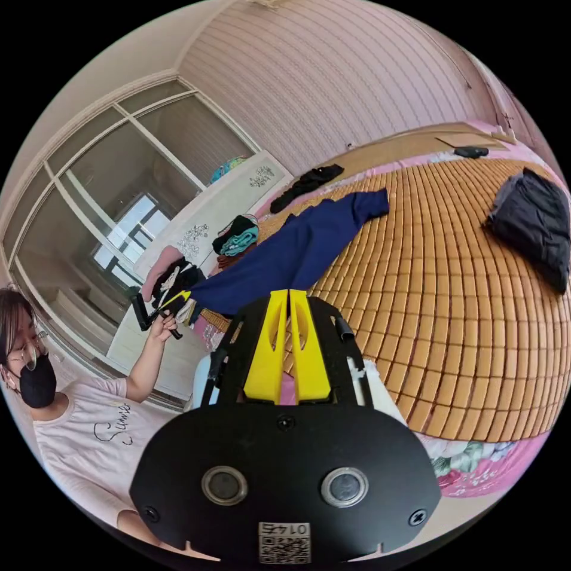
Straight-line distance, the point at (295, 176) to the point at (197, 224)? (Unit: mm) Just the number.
1344
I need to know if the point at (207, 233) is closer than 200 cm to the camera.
yes
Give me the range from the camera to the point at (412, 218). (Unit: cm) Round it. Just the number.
33
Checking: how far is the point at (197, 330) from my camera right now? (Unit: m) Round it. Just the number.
0.79
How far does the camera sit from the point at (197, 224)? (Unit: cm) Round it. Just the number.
124
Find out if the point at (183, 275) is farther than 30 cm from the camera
yes
